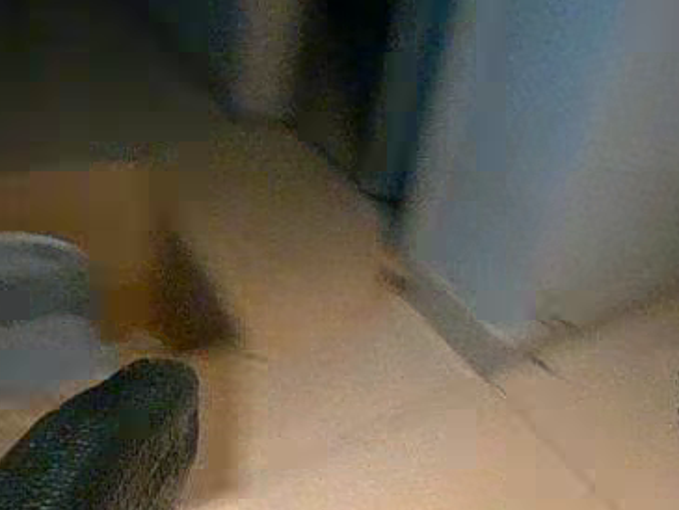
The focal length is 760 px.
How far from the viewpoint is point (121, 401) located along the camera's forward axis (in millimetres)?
84

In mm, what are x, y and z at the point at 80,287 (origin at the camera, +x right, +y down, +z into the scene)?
(-308, 41, 923)

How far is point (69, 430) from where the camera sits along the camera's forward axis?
76mm

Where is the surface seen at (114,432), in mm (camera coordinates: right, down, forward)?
(-23, 18, 77)

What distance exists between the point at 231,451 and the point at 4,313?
31.2cm

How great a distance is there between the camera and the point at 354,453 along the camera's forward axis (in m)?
0.960

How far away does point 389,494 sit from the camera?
918mm

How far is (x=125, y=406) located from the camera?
0.273ft

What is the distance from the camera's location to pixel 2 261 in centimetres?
89.8

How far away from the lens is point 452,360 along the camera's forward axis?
1113 mm

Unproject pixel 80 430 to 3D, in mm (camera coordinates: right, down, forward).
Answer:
(-26, 18, 76)

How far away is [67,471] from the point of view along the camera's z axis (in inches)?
2.72

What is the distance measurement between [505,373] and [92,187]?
2.049 ft

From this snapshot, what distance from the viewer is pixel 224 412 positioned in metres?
0.806
